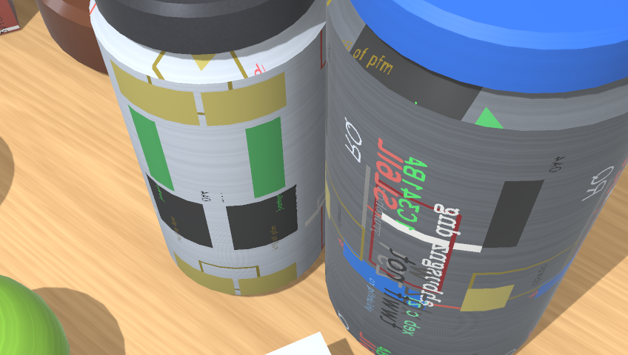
Question: Looking at this photo, what's the depth of the point at [625, 155]?
Answer: ~16.3cm.

Question: Compute the norm of the vector from the point at [350, 248] to the point at [49, 345].
Answer: ~9.0cm.

Question: Pick the farther one: the point at [275, 146] or the point at [174, 257].
Answer: The point at [174, 257].

